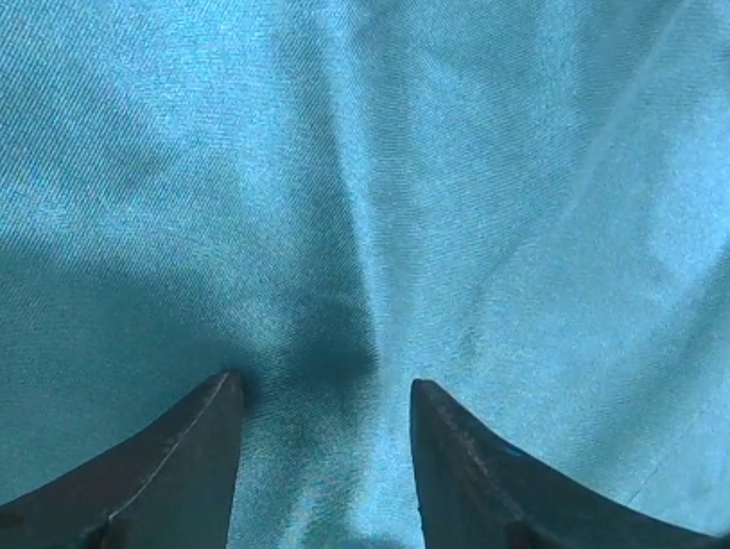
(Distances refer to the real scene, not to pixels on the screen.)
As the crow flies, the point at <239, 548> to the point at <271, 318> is 2 inches.
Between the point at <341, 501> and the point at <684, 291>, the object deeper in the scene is the point at <684, 291>.
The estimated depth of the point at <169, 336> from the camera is 6 inches.
